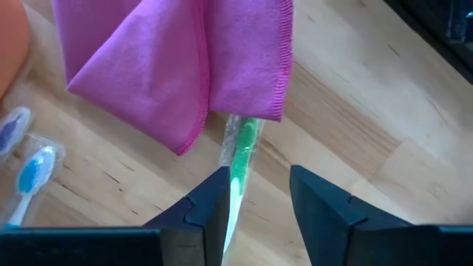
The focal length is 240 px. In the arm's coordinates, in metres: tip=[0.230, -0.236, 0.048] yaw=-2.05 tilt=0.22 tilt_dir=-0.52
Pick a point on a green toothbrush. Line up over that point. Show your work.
Green toothbrush: at (242, 151)
Spot straight below the gripper: (256, 148)
Gap right in the image ~ -0.009 m
Gap up in the image ~ -0.001 m
Image right, in the arm's axes = (cos(yaw), sin(yaw)) = (cos(-2.05), sin(-2.05)) = (-0.461, -0.887)
Image up, in the arm's axes = (-sin(yaw), cos(yaw)) = (0.887, -0.461)
Move = gap right * image right + gap up * image up = -0.009 * (-0.461, -0.887) + (-0.001) * (0.887, -0.461) = (0.003, 0.008) m
New position = tip + move = (0.230, -0.236) + (0.003, 0.008) = (0.233, -0.228) m
Length of the move = sqrt(0.003**2 + 0.008**2) = 0.009 m
Lined up already (within 0.02 m)? 0.009 < 0.02, so yes
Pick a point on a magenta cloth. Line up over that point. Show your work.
Magenta cloth: at (177, 55)
Spot straight below the gripper: (256, 148)
Gap right in the image ~ -0.047 m
Gap up in the image ~ 0.059 m
Image right, in the arm's axes = (cos(yaw), sin(yaw)) = (cos(-2.05), sin(-2.05)) = (-0.461, -0.887)
Image up, in the arm's axes = (-sin(yaw), cos(yaw)) = (0.887, -0.461)
Move = gap right * image right + gap up * image up = -0.047 * (-0.461, -0.887) + 0.059 * (0.887, -0.461) = (0.074, 0.014) m
New position = tip + move = (0.230, -0.236) + (0.074, 0.014) = (0.304, -0.222) m
Length of the move = sqrt(0.074**2 + 0.014**2) = 0.075 m
Lined up already (within 0.02 m)? 0.075 >= 0.02, so no
